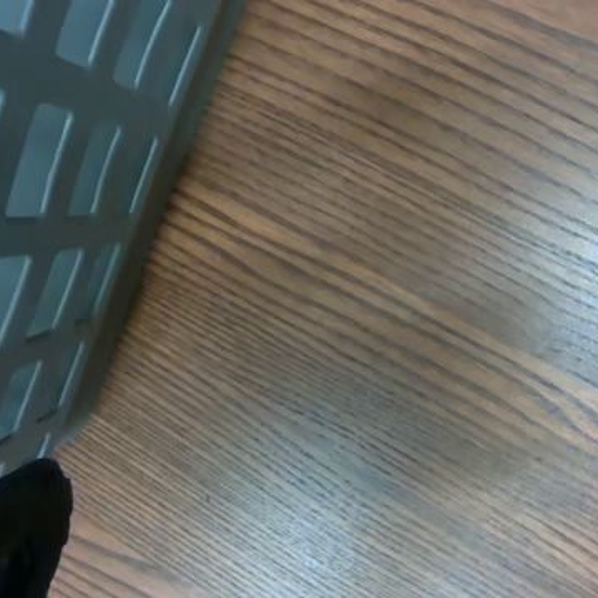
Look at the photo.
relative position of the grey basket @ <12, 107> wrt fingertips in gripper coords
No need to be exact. Looks like 8 cm left, 6 cm up and 6 cm forward.
